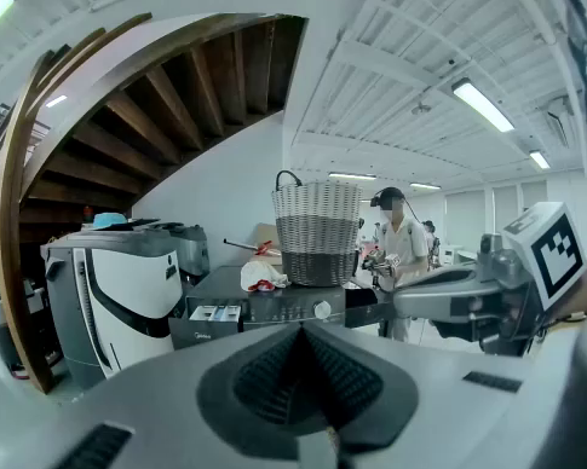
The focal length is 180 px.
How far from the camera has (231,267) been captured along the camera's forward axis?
41.51 inches

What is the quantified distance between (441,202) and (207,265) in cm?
686.7

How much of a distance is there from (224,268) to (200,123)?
144.7 cm

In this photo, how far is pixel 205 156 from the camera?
1822 millimetres

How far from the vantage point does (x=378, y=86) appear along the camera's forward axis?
4.891 feet

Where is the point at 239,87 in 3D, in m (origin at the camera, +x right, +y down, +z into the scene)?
(-0.453, -1.210, 1.222)

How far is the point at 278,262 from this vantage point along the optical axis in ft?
4.30

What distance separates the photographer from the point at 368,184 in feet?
14.65

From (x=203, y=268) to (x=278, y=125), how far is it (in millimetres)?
1806

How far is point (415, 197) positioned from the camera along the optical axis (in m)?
5.34

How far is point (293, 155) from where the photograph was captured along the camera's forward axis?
3466mm

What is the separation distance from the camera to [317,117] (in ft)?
7.43

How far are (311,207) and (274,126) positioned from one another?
5.896 feet

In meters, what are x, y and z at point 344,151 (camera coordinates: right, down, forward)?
(0.949, -1.552, 3.154)

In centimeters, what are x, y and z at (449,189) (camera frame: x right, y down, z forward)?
(495.9, -142.8, 463.3)

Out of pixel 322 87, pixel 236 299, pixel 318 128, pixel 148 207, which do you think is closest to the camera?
pixel 236 299

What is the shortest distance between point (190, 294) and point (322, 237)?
53.3cm

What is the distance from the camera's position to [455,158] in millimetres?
2955

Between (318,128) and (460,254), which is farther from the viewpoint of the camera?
(460,254)

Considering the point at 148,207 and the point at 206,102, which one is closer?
the point at 206,102

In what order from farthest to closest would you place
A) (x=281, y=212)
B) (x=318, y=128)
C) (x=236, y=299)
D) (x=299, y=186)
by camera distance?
(x=318, y=128)
(x=281, y=212)
(x=299, y=186)
(x=236, y=299)

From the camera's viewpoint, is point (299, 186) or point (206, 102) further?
point (206, 102)

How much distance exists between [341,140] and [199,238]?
269.3cm
